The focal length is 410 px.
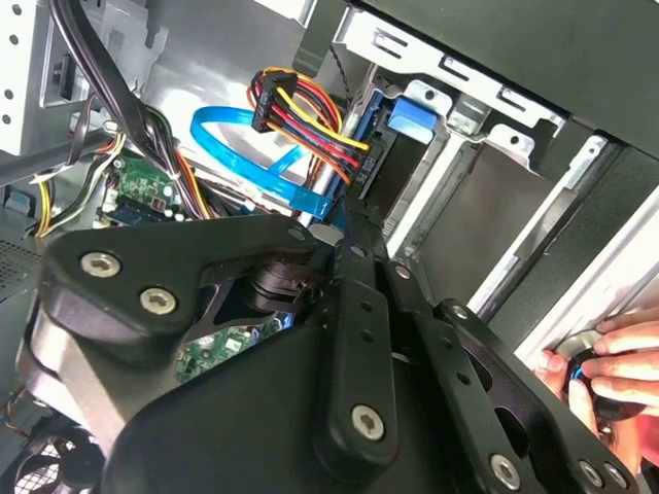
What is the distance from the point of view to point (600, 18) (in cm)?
12.0

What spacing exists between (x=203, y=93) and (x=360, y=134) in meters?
0.19

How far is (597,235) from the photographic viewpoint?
14.7 cm

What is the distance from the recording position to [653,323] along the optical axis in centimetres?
32.9

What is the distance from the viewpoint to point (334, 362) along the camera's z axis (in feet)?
0.23

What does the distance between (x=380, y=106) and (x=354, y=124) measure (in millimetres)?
12

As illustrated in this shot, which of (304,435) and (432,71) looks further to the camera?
(432,71)

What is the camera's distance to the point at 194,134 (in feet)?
0.53

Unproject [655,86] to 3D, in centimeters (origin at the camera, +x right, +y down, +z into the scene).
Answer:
(10.2, -4.9, 12.6)

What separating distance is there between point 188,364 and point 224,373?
0.36 meters

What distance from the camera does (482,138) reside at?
15.2cm

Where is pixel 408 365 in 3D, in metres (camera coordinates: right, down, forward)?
(0.018, 0.027, 0.091)

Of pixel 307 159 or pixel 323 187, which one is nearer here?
pixel 323 187

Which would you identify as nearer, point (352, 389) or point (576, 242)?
point (352, 389)

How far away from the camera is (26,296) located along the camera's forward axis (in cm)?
29.6

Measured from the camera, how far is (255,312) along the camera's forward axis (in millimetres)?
109

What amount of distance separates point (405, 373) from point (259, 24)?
0.891 feet
